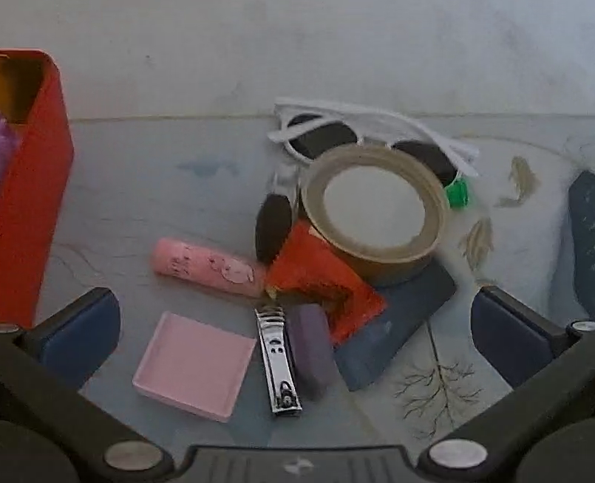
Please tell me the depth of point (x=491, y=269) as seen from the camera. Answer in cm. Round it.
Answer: 29 cm.
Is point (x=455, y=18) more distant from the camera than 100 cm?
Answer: No.
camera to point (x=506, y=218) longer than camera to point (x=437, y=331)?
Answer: Yes.
